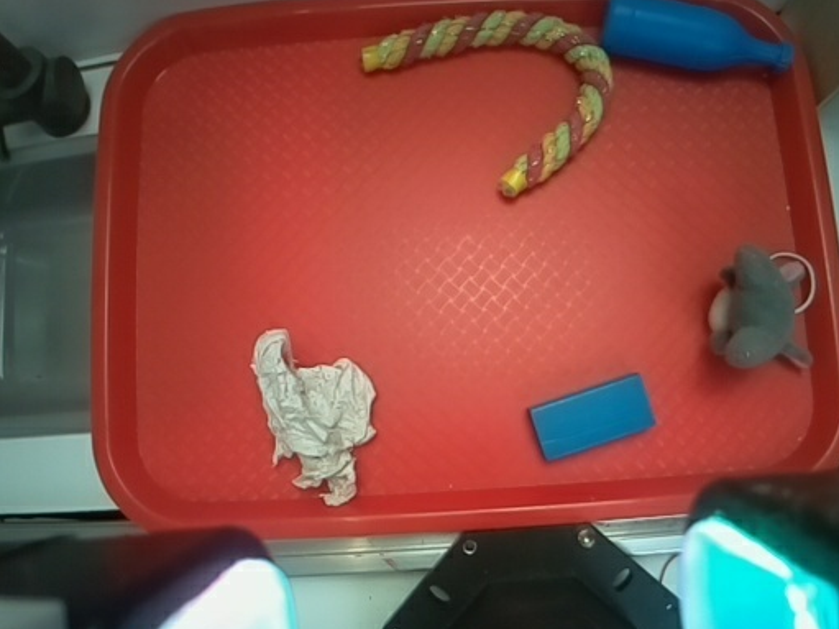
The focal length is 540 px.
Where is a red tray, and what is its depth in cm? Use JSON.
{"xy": [127, 263], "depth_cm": 28.1}
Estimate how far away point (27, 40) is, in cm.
28.1
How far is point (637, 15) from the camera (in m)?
0.283
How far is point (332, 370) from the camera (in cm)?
26.4
